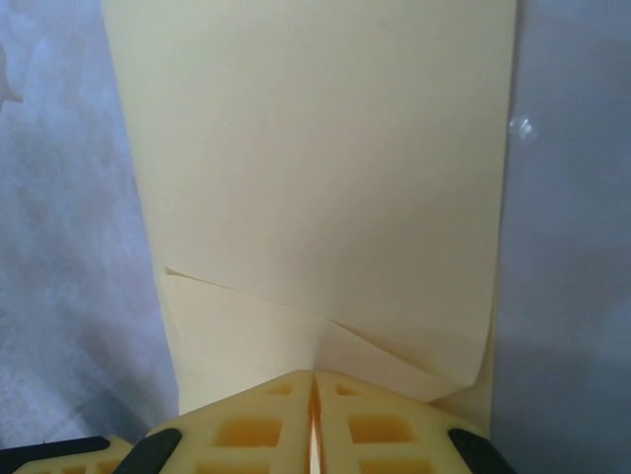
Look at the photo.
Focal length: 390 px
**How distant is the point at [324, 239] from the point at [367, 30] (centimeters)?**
My estimate is 3.8 cm.

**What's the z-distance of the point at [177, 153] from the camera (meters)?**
The point at [177, 153] sits about 0.097 m away.

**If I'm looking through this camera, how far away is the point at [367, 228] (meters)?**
I'd say 0.072 m.

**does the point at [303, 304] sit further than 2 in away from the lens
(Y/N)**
Y

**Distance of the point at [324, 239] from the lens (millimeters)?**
It's about 78 mm away.

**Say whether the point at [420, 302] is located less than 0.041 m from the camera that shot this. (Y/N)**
N

